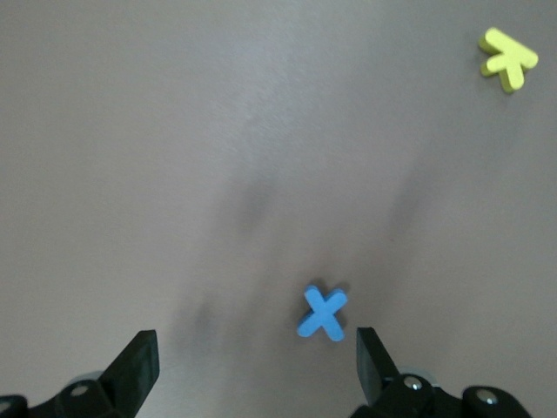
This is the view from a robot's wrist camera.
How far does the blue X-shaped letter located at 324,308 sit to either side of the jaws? 1.5 inches to the right
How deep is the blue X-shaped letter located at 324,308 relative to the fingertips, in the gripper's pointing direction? 1.7 inches
